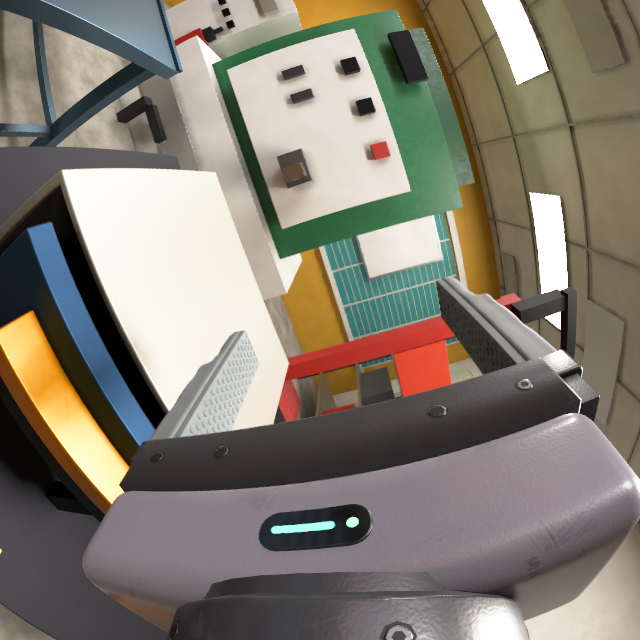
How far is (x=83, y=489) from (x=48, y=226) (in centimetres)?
16.0

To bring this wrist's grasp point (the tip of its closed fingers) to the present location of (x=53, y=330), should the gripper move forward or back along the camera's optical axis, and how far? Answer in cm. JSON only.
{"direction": "back", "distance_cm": 4.4}

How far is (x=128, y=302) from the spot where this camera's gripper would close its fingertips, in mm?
137

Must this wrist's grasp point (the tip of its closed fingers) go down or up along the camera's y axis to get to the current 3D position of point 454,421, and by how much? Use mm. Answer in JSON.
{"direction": "down", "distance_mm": 18}

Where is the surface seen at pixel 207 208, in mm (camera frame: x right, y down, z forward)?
(-128, -127, 346)

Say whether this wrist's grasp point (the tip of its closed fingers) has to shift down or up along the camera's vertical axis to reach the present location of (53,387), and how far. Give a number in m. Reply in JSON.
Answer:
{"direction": "down", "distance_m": 0.036}

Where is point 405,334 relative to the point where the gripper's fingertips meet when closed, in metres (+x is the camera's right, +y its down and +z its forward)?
(0.367, 0.062, 1.250)

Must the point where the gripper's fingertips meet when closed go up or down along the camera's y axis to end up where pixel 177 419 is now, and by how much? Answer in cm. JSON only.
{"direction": "down", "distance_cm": 3.5}

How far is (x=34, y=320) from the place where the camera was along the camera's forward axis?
0.448ft

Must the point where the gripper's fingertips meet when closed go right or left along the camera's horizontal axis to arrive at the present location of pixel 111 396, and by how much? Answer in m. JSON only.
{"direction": "left", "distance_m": 0.132}

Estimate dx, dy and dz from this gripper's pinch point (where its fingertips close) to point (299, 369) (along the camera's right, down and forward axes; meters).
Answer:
(-0.109, 0.229, 1.345)

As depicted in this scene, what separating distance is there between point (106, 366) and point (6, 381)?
0.07 m

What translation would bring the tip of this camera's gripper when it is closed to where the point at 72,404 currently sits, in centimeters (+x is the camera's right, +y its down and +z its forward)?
(-15.8, 4.7, -3.5)

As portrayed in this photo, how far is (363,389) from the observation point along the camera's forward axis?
13.217ft

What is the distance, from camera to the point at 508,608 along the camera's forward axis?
0.092ft

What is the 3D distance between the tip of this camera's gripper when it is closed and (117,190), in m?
0.18

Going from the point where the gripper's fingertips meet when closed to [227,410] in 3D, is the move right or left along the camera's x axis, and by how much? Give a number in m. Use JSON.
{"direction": "left", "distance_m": 0.055}

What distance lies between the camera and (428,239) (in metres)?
4.44

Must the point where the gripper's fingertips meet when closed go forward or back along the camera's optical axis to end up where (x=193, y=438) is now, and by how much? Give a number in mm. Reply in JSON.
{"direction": "back", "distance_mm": 105}

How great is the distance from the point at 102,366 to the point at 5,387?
141mm
